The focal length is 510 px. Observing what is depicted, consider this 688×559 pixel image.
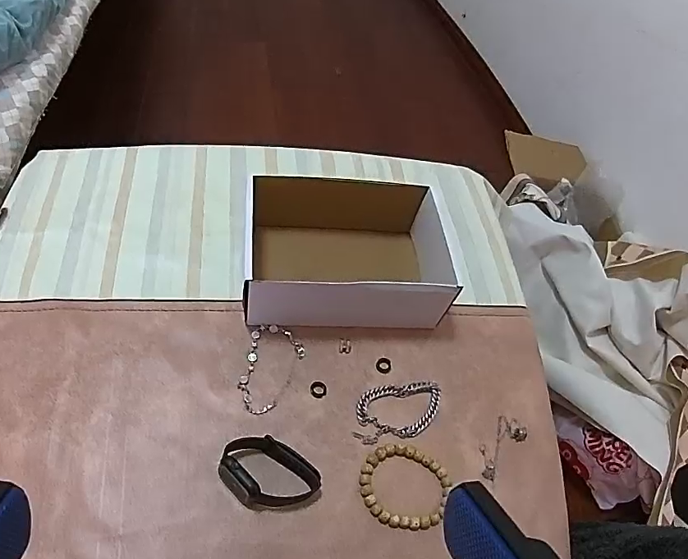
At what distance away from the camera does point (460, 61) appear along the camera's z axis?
1778mm

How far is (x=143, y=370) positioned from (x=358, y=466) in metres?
0.198

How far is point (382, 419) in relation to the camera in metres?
0.416

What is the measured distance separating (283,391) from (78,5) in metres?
0.925

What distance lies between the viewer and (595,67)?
106.8 centimetres

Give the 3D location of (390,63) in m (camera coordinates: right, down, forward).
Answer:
(0.189, -0.750, 1.648)

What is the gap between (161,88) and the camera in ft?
4.427

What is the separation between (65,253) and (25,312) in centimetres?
7.7

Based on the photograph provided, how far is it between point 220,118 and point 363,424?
1.108 meters

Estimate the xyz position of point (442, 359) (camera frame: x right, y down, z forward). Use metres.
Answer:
(0.093, 0.073, 0.462)

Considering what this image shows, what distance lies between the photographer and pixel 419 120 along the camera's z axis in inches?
57.78

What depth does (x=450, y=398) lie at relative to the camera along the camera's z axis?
0.441 meters

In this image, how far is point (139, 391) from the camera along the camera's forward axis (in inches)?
15.17

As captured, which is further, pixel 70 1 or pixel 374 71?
pixel 374 71

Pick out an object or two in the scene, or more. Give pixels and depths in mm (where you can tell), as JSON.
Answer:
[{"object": "wooden bead bracelet", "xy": [405, 488]}, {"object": "thin silver bracelet", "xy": [271, 367]}, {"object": "thin necklace", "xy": [517, 432]}, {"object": "pink mat", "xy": [84, 437], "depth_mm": 351}, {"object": "chunky silver chain bracelet", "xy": [400, 407]}, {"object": "open white cardboard box", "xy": [349, 296], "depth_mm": 422}]

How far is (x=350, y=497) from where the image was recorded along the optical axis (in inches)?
14.63

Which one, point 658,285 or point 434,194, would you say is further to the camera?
point 658,285

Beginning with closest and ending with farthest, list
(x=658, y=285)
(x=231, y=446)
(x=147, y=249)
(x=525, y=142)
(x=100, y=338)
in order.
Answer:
(x=231, y=446) → (x=100, y=338) → (x=147, y=249) → (x=658, y=285) → (x=525, y=142)
